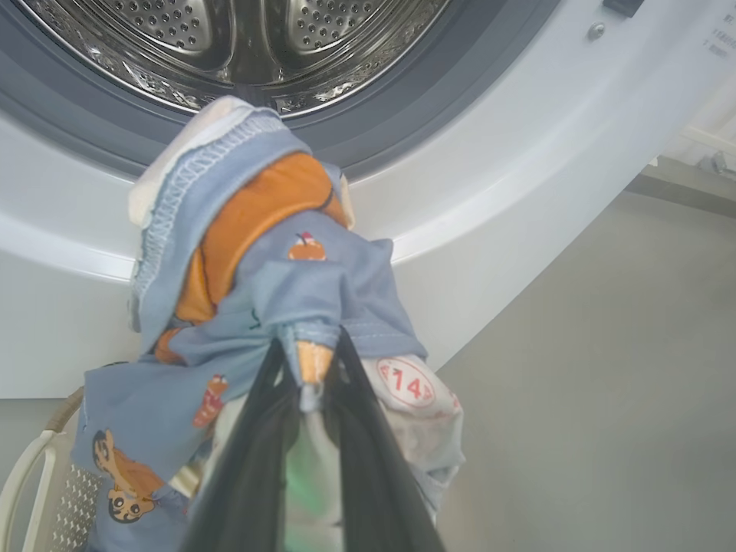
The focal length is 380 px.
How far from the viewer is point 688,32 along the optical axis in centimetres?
22.7

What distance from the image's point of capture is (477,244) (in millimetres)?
324

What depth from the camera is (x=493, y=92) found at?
0.246 m

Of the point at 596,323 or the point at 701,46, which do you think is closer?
the point at 701,46

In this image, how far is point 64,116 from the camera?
18.7 centimetres

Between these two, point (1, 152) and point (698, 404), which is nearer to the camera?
point (1, 152)

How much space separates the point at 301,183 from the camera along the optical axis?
11.3cm

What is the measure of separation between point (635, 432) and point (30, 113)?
875mm

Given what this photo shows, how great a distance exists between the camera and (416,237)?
31.2 cm

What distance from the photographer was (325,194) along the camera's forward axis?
116 millimetres

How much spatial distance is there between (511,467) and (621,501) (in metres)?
0.181

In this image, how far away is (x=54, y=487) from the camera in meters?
0.240

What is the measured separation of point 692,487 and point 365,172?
2.489 ft

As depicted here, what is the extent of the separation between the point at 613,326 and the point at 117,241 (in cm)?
95.6

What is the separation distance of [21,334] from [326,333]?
0.329 m

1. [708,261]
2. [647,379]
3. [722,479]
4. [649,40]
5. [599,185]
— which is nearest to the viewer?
[649,40]

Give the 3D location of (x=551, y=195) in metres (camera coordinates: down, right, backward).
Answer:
(-0.060, 0.137, -0.302)

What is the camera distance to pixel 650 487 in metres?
0.600

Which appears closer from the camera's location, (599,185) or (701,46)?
(701,46)

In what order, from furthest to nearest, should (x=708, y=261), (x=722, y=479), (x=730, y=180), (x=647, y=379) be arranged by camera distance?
(x=730, y=180) → (x=708, y=261) → (x=647, y=379) → (x=722, y=479)

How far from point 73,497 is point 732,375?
1250mm

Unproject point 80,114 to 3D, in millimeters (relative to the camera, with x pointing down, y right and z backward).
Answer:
(-89, -157, -190)

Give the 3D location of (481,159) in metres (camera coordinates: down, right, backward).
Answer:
(-0.082, 0.079, -0.280)
